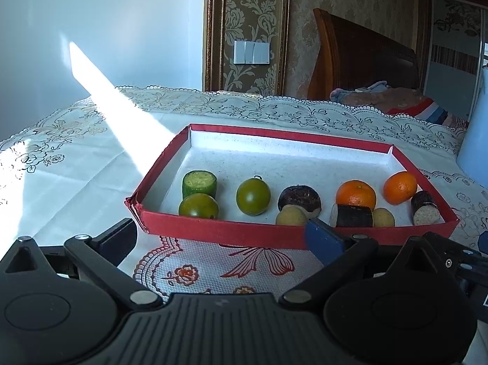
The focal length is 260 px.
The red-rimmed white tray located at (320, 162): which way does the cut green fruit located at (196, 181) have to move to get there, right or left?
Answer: right
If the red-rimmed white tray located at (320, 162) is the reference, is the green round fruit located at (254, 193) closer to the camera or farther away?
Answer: closer
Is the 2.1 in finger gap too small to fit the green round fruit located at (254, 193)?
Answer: no
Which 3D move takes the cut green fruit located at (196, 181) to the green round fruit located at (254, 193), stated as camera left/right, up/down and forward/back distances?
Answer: right 2.1 in; down 0.4 in; back 0.5 in
